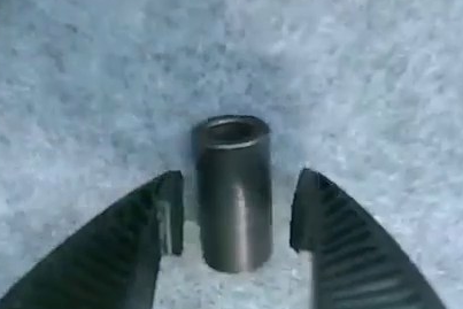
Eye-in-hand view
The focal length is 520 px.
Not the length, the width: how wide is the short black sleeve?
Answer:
1.7 centimeters
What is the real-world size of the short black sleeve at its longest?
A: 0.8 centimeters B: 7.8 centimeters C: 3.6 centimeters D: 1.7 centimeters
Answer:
C
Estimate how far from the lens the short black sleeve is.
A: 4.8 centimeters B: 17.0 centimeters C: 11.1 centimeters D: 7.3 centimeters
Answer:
C
